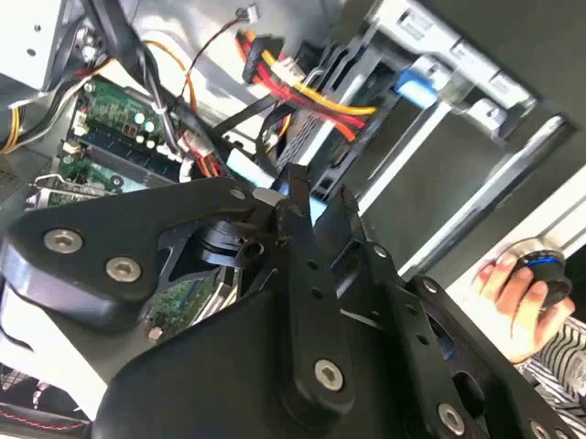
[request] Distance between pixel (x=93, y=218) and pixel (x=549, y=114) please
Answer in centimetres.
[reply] ~17.7 cm
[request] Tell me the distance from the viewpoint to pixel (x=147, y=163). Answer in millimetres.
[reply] ~301 mm
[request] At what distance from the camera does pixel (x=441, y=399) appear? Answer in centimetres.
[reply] ~6.8 cm
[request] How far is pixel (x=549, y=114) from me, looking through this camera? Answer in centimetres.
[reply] ~15.4 cm
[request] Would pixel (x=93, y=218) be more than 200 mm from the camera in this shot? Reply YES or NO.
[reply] NO
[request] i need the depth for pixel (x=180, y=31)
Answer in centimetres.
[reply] ~28.3 cm
